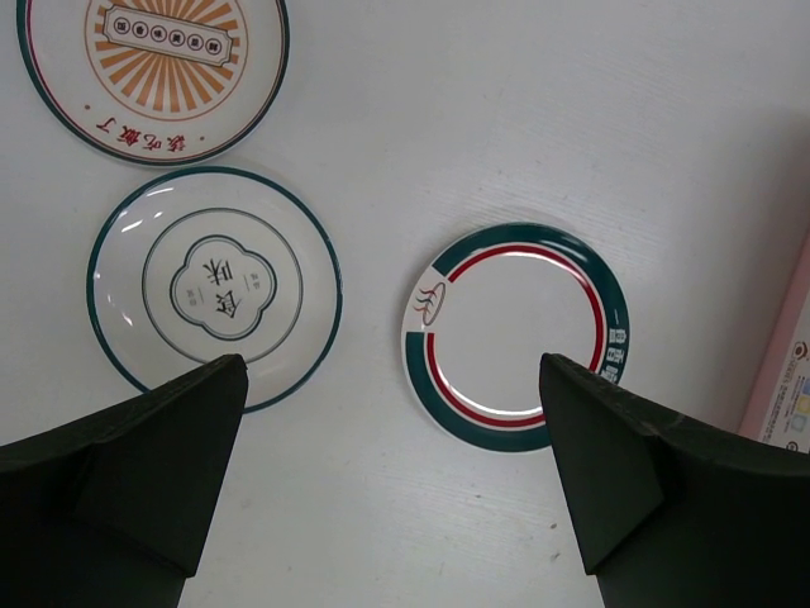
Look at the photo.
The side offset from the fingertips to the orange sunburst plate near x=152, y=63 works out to eighteen centimetres to the left.
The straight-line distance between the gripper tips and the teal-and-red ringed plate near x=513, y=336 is twenty-six centimetres.
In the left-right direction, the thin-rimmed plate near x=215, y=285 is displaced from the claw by fourteen centimetres to the left.
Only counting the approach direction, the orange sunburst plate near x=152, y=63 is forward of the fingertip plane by twenty-seven centimetres.
